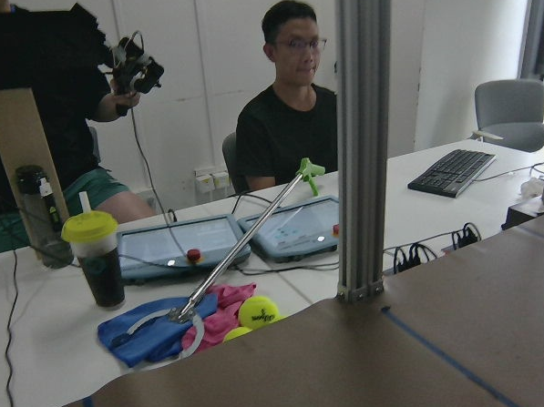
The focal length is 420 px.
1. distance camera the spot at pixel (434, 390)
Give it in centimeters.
47.8 centimeters.
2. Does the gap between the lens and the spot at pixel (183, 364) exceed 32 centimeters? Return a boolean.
True
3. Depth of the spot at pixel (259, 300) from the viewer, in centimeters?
70.9 centimeters.
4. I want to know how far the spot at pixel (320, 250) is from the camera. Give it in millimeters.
962 millimeters.
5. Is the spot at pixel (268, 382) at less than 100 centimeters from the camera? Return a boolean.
True
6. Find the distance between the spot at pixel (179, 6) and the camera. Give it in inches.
88.2 inches.
